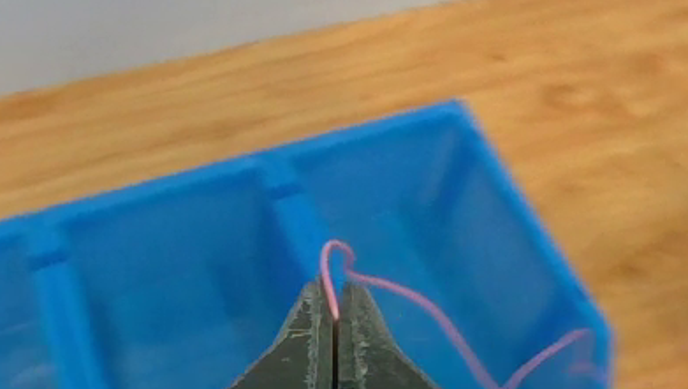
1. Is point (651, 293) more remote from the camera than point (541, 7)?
No.
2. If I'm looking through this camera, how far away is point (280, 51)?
727 mm.
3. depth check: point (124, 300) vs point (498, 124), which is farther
Point (498, 124).
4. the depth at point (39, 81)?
663 mm.
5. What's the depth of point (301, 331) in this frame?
114 mm.
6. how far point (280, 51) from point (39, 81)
218 mm.
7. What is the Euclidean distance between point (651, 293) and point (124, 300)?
417 mm.
